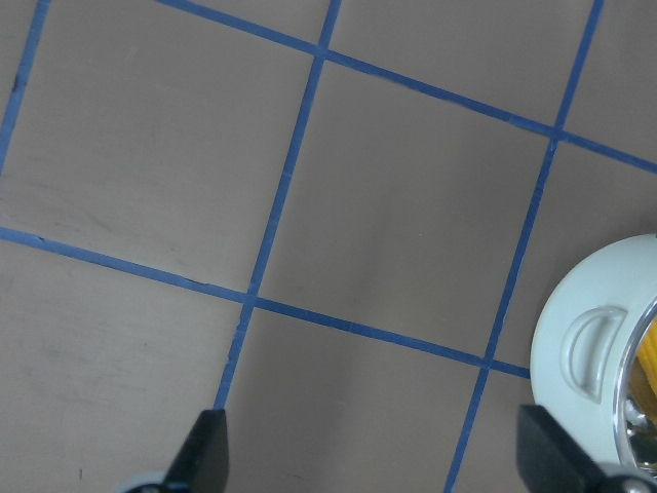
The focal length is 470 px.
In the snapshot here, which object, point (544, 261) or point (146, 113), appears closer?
point (146, 113)

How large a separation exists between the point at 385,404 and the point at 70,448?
0.957ft

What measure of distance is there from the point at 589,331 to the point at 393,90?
0.269 m

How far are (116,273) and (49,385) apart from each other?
0.382ft

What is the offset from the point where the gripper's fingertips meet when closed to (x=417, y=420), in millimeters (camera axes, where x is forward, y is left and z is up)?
(304, -71, -113)

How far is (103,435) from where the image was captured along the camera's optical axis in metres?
0.431

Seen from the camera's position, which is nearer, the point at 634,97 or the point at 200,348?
the point at 200,348

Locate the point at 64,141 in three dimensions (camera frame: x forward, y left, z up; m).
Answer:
(0.414, 0.235, 0.091)

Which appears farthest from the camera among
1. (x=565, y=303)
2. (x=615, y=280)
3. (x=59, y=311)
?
(x=565, y=303)

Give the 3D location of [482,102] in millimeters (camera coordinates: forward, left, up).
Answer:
(457, -144, 138)

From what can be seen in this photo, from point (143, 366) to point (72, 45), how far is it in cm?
28.9

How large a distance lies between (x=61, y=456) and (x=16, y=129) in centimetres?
29.3

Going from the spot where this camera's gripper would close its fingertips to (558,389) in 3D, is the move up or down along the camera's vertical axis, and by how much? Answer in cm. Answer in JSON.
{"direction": "down", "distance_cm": 6.6}

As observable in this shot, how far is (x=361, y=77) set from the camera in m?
0.443

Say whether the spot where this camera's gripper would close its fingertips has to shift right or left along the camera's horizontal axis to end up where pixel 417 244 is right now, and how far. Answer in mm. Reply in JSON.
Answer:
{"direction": "right", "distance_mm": 69}

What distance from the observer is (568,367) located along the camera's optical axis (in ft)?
1.276

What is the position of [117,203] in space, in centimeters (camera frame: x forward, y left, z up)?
(42.2, 19.2, 3.7)

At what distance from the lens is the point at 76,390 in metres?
0.426

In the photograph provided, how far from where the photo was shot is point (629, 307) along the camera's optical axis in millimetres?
351

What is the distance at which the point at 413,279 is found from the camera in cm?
45.7

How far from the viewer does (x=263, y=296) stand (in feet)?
1.448

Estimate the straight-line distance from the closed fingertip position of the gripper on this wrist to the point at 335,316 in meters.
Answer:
0.290

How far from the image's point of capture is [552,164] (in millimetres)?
468

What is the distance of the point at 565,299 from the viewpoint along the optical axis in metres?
0.452

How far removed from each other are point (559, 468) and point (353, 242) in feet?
1.111

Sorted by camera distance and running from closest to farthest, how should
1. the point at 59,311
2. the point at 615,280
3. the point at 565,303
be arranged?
the point at 615,280
the point at 59,311
the point at 565,303
